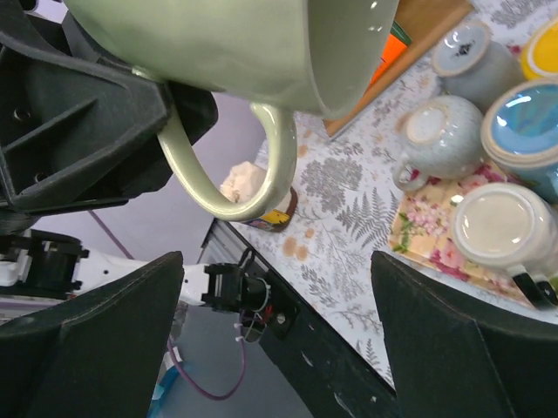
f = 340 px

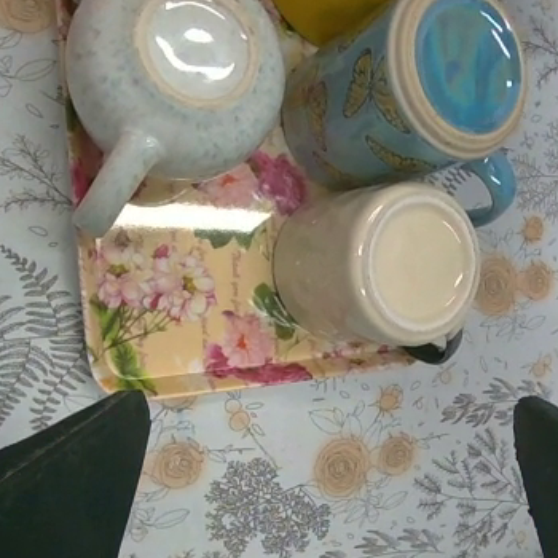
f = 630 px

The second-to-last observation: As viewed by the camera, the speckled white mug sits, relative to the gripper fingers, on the right.
